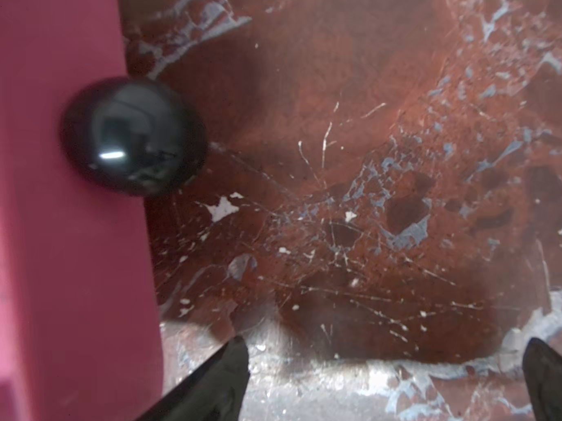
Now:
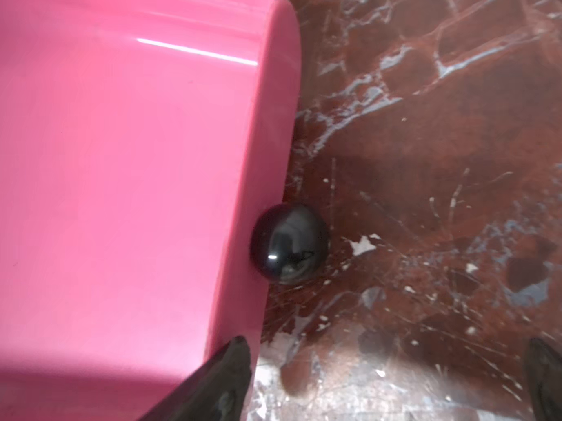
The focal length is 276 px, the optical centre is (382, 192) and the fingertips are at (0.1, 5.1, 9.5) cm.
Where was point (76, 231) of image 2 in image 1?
out of view
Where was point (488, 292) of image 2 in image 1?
[370, 240]
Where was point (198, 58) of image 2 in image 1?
out of view
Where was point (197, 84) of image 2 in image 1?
out of view
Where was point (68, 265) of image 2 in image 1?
out of view
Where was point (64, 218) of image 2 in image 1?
out of view
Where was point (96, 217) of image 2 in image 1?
out of view
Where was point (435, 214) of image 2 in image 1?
[305, 160]
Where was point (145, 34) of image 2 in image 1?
out of view
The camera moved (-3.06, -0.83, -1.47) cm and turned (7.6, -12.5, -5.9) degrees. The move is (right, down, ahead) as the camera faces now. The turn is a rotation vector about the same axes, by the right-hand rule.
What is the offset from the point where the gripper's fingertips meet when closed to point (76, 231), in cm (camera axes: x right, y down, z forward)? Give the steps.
In image 1: out of view, so can't triangulate
Depth ≈ 13.4 cm
Right of the camera ≈ -15.0 cm
Down from the camera ≈ 1.7 cm
From the fingertips = (right, down, depth) - fingertips = (-15.0, 1.7, 13.4) - (0.1, 5.1, 9.5) = (-15.1, -3.4, 3.9) cm
Between the fingers? no
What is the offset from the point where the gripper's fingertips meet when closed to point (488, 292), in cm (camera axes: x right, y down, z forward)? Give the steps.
In image 1: (370, 240)
Lens distortion: small
Without the rotation = (370, 240) rotated by (-7.6, 12.5, 5.9) degrees = (424, 281)
Parallax in x = 424 - 488 = -64 px
Pixels from centre = 424 - 382 = 42 px
Depth = (focal length × move right - pixels from centre × move ahead) / parallax = (276 × (-3.06) - 42 × (-1.47)) / (-64) = (-844.56 - (-61.74)) / (-64) = -782.82 / (-64) = 12.2 cm
Right of the camera ≈ 4.7 cm
Down from the camera ≈ 4.1 cm
From the fingertips = (right, down, depth) - fingertips = (4.7, 4.1, 12.2) - (0.1, 5.1, 9.5) = (4.6, -1.0, 2.7) cm
Between the fingers? no
